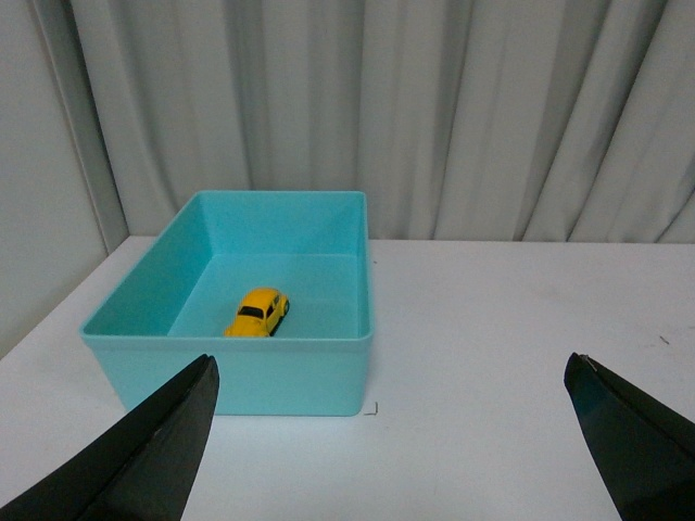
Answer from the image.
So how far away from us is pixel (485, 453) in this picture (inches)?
14.7 in.
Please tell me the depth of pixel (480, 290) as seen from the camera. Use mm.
595 mm.
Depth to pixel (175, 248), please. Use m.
0.527 m.
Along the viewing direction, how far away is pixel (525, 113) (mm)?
568 mm.
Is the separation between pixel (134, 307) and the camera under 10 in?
No.
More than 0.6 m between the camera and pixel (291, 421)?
No.
